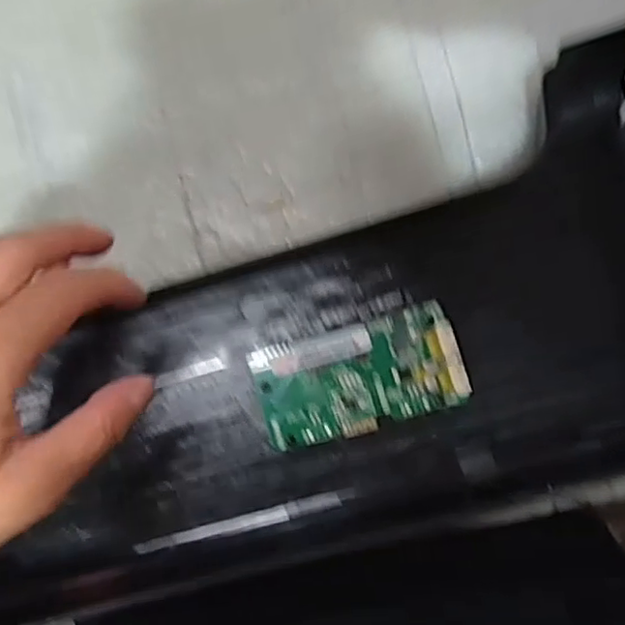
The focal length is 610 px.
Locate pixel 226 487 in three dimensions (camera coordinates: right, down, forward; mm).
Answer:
(-42, 87, 293)

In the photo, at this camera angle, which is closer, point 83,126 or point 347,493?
point 347,493

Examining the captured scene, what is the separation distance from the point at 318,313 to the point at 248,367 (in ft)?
0.140

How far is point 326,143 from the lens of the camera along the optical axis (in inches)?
13.31

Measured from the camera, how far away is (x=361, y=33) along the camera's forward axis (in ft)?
1.154

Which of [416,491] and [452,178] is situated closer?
[416,491]

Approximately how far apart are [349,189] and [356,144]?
0.023 metres

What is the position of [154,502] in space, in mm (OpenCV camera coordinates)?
(-78, 95, 288)

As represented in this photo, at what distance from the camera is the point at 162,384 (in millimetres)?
297

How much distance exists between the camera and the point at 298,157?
33.6 centimetres

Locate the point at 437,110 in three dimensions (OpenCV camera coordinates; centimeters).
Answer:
(5.7, -9.6, 34.6)

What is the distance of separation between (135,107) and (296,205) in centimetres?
10.1

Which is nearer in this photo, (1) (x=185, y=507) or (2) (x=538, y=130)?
(1) (x=185, y=507)

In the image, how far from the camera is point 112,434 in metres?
0.197

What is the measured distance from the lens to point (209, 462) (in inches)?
11.63

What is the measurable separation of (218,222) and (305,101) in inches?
2.98

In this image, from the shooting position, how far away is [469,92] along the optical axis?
348 mm

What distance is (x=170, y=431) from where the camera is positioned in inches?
11.63

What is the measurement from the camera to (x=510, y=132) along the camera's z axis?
34.4 centimetres

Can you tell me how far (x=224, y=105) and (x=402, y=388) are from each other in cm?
17.2
